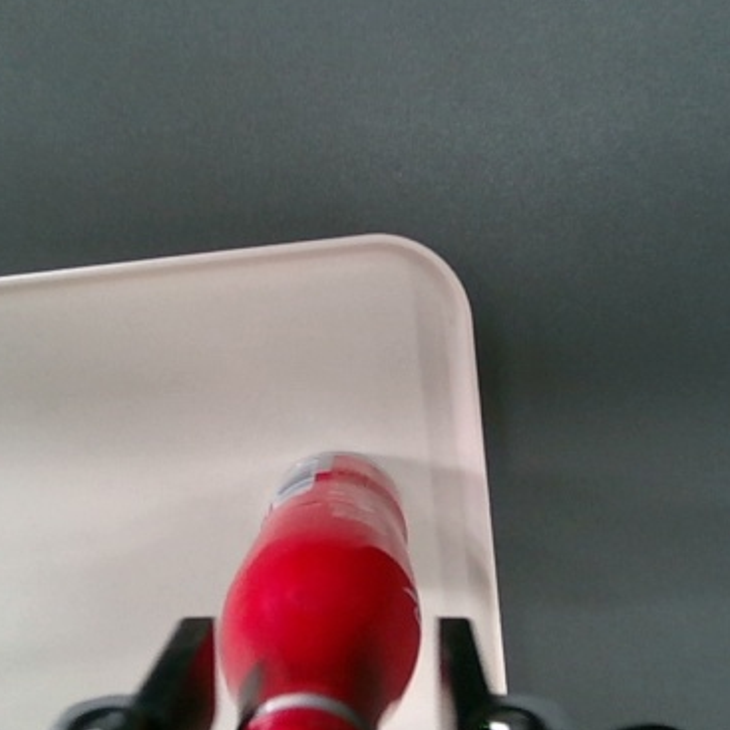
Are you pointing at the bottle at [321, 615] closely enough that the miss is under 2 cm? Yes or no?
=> yes
